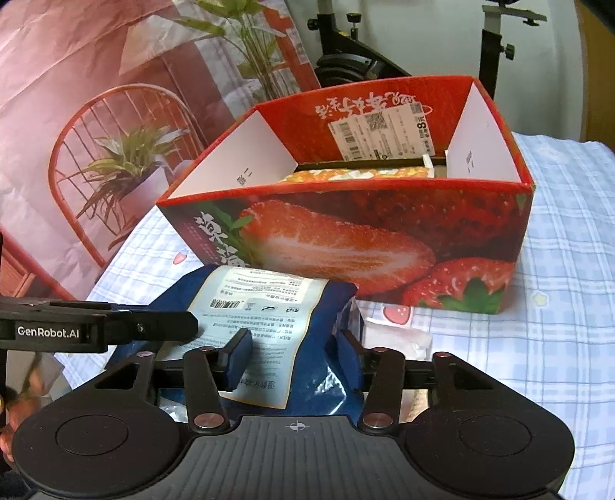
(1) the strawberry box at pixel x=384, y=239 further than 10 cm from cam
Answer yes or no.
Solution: yes
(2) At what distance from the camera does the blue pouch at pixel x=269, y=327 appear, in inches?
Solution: 5.9 in
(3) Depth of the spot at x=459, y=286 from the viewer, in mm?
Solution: 186 mm
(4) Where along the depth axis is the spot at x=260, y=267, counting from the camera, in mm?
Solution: 270 mm
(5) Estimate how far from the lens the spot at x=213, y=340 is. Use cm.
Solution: 15.5 cm
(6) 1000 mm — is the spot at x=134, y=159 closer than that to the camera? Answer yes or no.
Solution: yes
